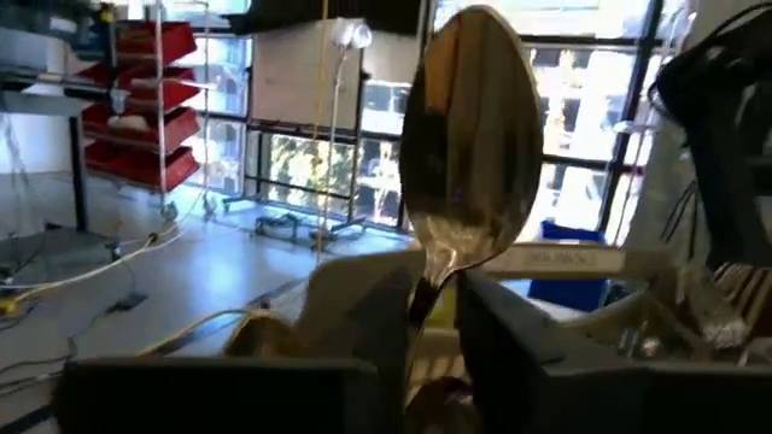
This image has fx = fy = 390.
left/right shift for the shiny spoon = right by 0.8 cm
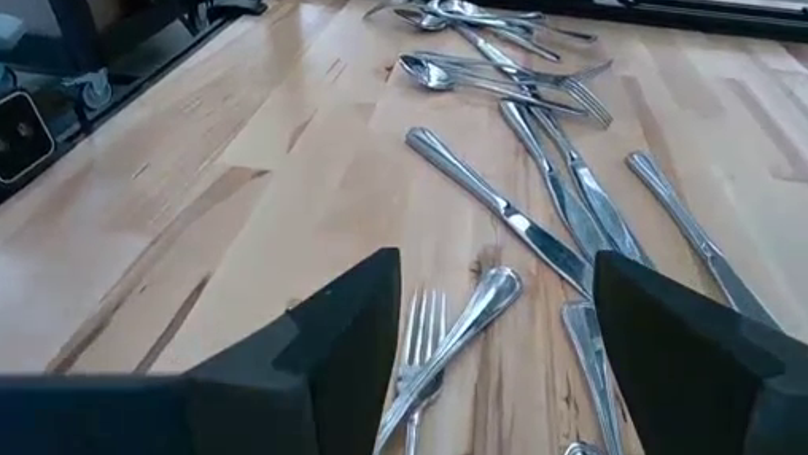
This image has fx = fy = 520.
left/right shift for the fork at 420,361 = left by 2.5 cm
